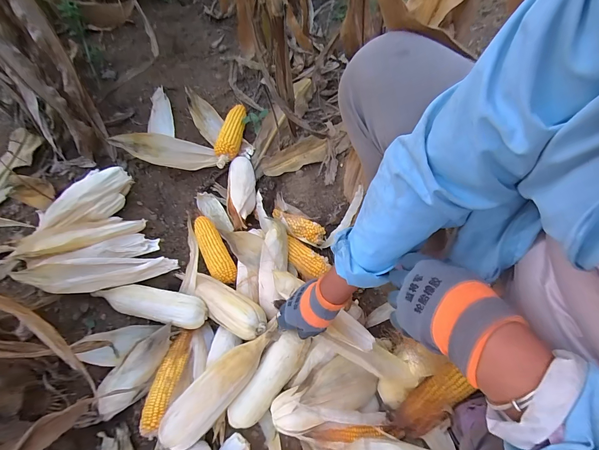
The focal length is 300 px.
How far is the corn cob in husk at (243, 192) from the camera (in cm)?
74.2
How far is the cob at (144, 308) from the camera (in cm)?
58.6
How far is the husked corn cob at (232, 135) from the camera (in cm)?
82.8
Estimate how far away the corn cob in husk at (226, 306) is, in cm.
58.5
